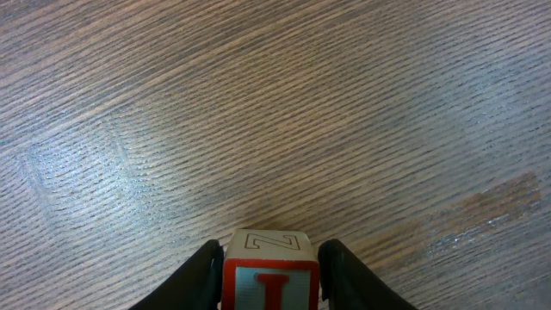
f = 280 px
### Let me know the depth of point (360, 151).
115mm

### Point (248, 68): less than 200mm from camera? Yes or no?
yes

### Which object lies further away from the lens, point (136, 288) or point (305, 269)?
point (136, 288)

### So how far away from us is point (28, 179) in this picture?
112mm

